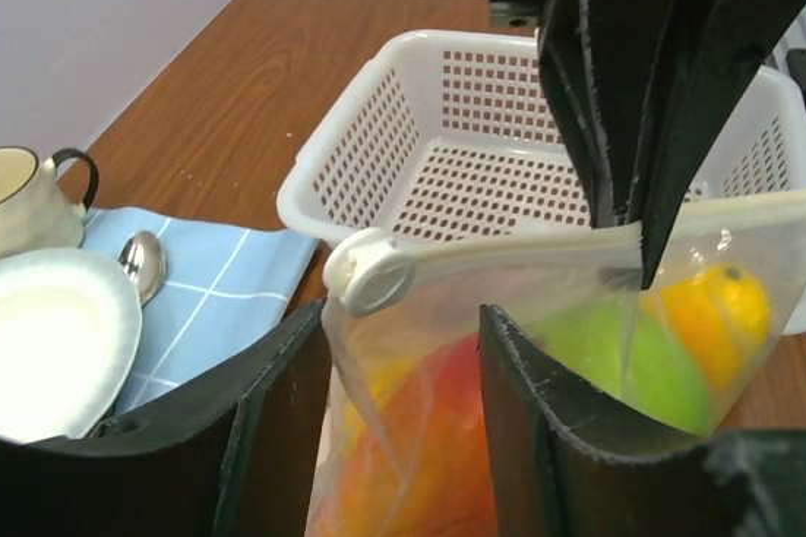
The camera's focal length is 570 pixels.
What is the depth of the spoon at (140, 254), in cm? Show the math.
True size ≈ 5.1 cm
Edge pixels: (131, 236), (158, 288)
Size in pixels = √((158 − 131)² + (288 − 236)²) = 59 px
Depth = focal length × true size ÷ size in pixels = 570 × 5.1 ÷ 59 = 49.3 cm
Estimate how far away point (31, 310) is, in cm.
44.3
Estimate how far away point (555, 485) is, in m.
0.057
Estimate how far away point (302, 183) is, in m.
0.409
